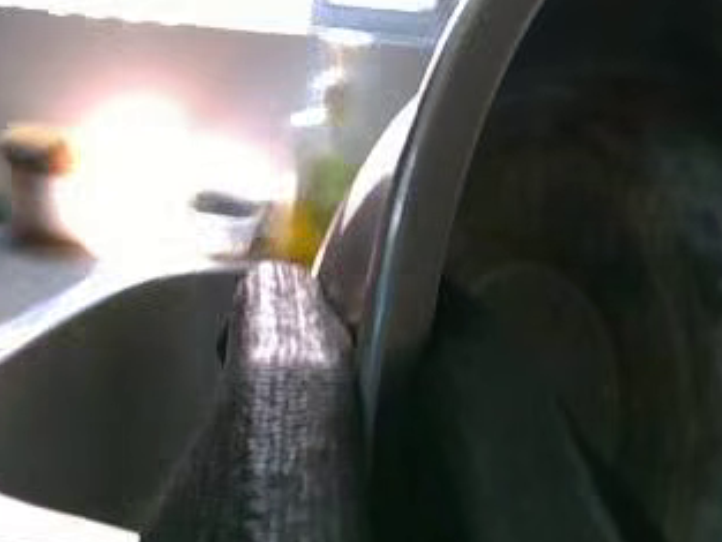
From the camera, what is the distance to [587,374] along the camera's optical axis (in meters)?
0.166

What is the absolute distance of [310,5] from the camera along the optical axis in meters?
0.883

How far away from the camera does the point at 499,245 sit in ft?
0.505

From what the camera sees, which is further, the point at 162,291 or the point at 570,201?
the point at 162,291

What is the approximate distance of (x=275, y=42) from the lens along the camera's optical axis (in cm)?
82.8

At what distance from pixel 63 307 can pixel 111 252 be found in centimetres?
14.5

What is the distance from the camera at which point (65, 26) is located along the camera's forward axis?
844 millimetres

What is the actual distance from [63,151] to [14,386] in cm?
33.9

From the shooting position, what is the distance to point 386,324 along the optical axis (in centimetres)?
8.0

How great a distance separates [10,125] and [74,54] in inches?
3.71

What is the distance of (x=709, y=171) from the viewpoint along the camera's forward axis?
170 mm

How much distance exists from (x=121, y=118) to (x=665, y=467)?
750 millimetres

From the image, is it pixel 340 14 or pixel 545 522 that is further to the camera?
pixel 340 14

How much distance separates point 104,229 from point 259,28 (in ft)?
0.843

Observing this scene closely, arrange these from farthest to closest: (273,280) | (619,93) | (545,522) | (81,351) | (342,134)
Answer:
(342,134)
(81,351)
(619,93)
(273,280)
(545,522)

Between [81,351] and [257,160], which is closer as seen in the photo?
[81,351]

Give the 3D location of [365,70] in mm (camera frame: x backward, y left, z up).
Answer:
(-814, -4, 176)

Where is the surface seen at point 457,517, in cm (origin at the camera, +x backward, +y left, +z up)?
(-6.7, -0.7, -1.7)

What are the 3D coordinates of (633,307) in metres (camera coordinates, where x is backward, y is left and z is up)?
(-0.171, -0.048, -0.006)

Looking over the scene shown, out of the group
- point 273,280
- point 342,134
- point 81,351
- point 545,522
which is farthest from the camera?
point 342,134

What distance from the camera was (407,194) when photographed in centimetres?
8.1

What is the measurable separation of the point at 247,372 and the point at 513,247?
0.091 metres

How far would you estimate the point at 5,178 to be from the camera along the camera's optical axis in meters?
0.846
